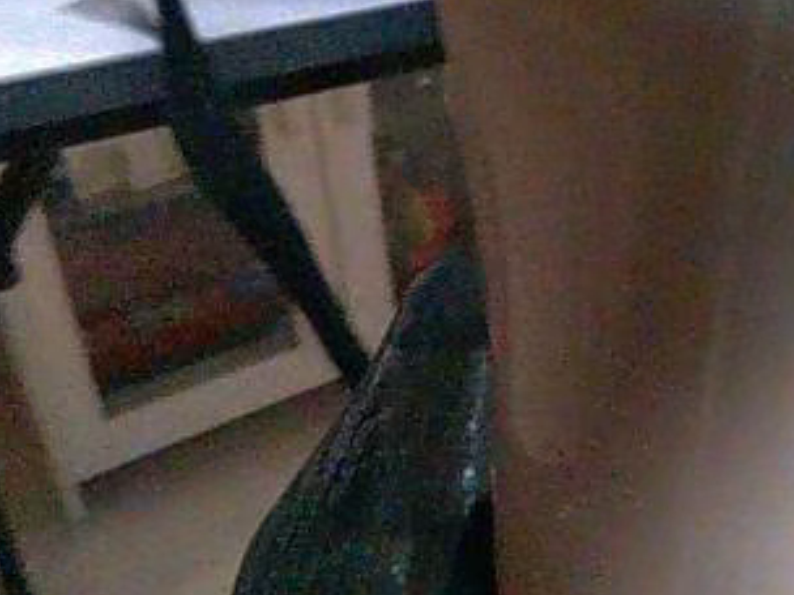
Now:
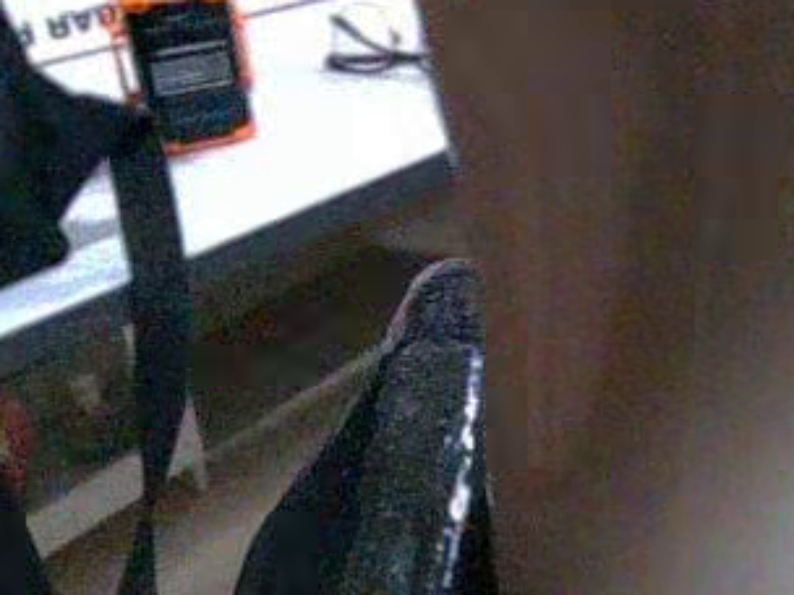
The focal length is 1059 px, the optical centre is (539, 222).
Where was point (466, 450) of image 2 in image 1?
on the gripper
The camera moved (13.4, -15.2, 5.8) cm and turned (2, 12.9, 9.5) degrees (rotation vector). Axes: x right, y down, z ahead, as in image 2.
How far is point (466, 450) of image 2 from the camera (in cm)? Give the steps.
Same point in image 1: it moves with the camera, so can't triangulate
Depth by eye ≈ 6.3 cm
